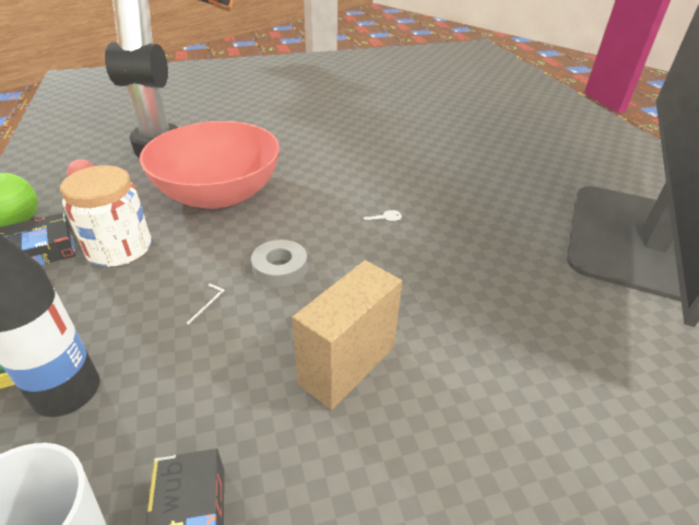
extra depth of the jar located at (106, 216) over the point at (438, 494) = 15.6 cm
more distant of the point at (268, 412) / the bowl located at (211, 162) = the bowl located at (211, 162)
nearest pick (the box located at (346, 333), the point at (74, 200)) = the box located at (346, 333)
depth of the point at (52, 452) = 30.4 cm
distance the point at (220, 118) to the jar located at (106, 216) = 44.9 cm
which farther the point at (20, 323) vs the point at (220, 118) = the point at (220, 118)
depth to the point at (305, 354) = 42.5 cm
